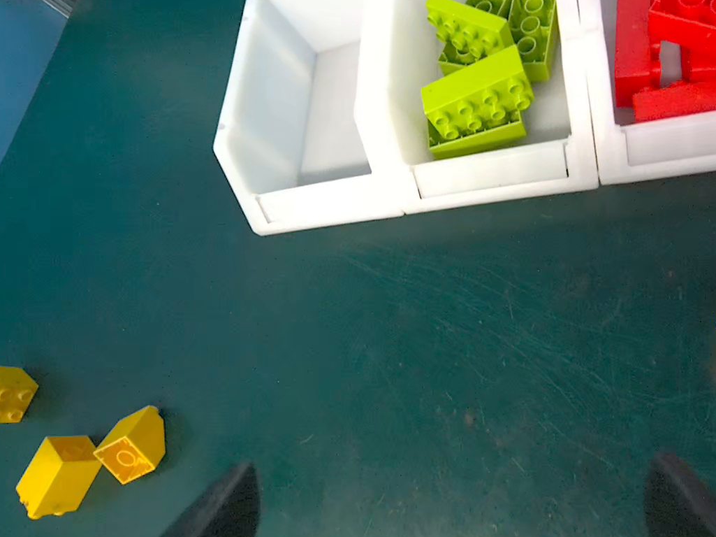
- Moving forward 30cm, would the gripper's fingertips stop short of the small yellow lego at pixel (60, 475)? Reply YES or NO.
- NO
- Should the robot shift its gripper right or left to make more space between the gripper and the small yellow lego at pixel (60, 475)?
- right
